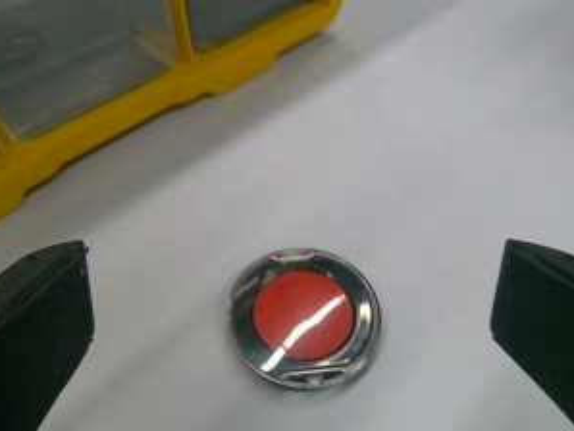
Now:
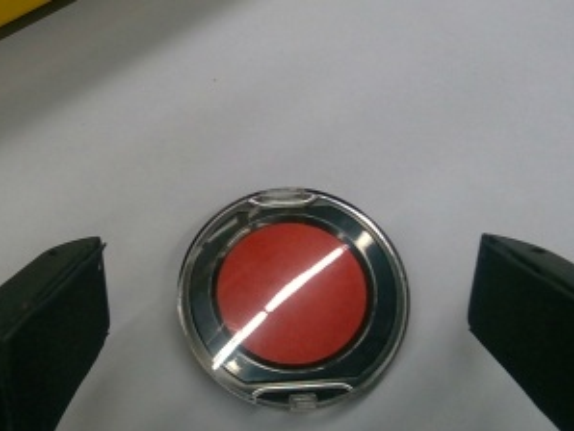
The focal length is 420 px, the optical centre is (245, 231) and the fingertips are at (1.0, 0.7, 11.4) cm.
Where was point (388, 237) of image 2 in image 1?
[365, 278]
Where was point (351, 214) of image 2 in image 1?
[340, 264]
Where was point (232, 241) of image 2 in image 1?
[261, 284]
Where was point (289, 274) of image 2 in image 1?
[301, 303]
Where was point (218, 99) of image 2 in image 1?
[244, 192]
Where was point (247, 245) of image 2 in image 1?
[272, 286]
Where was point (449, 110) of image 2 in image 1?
[405, 195]
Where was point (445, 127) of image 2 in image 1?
[402, 207]
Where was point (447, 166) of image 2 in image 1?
[405, 232]
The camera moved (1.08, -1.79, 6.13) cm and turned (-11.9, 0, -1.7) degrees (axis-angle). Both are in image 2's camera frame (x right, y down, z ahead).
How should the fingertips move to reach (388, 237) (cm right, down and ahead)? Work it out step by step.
Match in image 1: (365, 278)
Lens distortion: small
Without the rotation = (365, 278) rotated by (11.9, 0, 1.7) degrees = (365, 194)
Disparity in y = 194 - 237 = -43 px
Pixels from centre = 194 - 231 = -37 px
Depth = (focal length * move down - pixels from centre * move ahead) / disparity = (420 * (-1.79) - (-37) * 6.13) / (-43) = (-751.8 - (-226.81)) / (-43) = -524.99 / (-43) = 12.2 cm
Right of the camera = (x - centre x) * depth / focal length = (388 - 245) * 12.2 / 420 = 4.2 cm
Down from the camera = (y - centre y) * depth / focal length = (237 - 231) * 12.2 / 420 = 0.2 cm
Offset = (right, down, depth) - fingertips = (4.2, 0.2, 12.2) - (1.0, 0.7, 11.4) = (3.2, -0.5, 0.8) cm
Between the fingers? maybe
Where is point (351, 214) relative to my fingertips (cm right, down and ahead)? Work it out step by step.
Match in image 1: (340, 264)
Lens distortion: small
Without the rotation = (340, 264) rotated by (11.9, 0, 1.7) degrees = (341, 179)
Disparity in y = 179 - 214 = -35 px
Pixels from centre = 179 - 231 = -52 px
Depth = (focal length * move down - pixels from centre * move ahead) / disparity = (420 * (-1.79) - (-52) * 6.13) / (-35) = (-751.8 - (-318.76)) / (-35) = -433.04 / (-35) = 12.4 cm
Right of the camera = (x - centre x) * depth / focal length = (351 - 245) * 12.4 / 420 = 3.1 cm
Down from the camera = (y - centre y) * depth / focal length = (214 - 231) * 12.4 / 420 = -0.5 cm
Offset = (right, down, depth) - fingertips = (3.1, -0.5, 12.4) - (1.0, 0.7, 11.4) = (2.1, -1.2, 1.0) cm
Between the fingers? maybe
